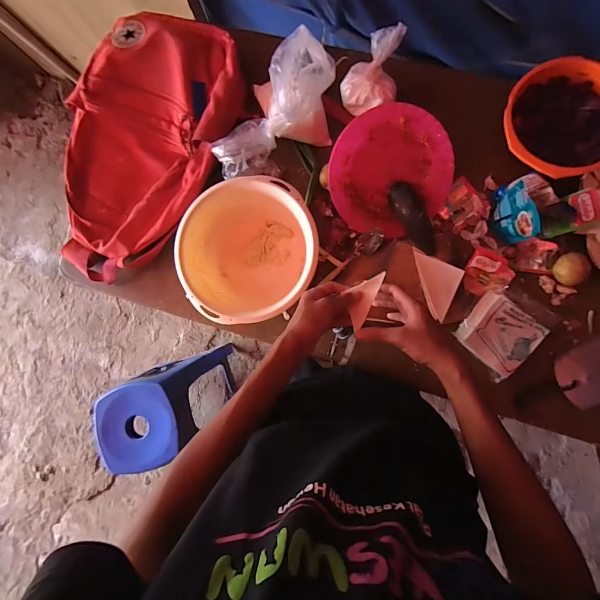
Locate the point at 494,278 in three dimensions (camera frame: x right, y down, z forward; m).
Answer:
(0.352, -0.039, 0.603)

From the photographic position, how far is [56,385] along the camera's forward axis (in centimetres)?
153.6

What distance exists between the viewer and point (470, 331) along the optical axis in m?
0.579

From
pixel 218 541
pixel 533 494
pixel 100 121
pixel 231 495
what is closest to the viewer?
pixel 218 541

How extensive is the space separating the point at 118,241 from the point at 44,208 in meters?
1.396

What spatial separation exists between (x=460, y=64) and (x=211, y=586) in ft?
3.688

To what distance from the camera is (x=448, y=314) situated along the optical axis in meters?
0.607

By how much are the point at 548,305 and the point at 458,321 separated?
166 mm

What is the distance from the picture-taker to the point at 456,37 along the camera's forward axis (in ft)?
2.647

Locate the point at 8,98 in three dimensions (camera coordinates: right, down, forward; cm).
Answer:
(-141.1, -97.5, 161.1)

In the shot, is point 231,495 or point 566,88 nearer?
point 231,495

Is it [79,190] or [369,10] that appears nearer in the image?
[79,190]

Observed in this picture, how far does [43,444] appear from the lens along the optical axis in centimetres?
150.7

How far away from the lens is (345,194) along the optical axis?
603 mm

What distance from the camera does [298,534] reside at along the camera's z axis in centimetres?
20.9

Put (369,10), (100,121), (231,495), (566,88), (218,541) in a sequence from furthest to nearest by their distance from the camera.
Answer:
1. (369,10)
2. (100,121)
3. (566,88)
4. (231,495)
5. (218,541)

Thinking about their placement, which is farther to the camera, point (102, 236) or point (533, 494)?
point (102, 236)

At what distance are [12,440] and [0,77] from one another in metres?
1.685

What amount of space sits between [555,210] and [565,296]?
15.2 centimetres

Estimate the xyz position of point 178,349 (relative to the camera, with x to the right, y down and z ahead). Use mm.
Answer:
(-537, 218, 1470)

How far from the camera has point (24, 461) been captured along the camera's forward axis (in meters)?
1.505

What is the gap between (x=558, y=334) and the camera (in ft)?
1.934

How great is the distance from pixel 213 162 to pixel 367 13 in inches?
22.17
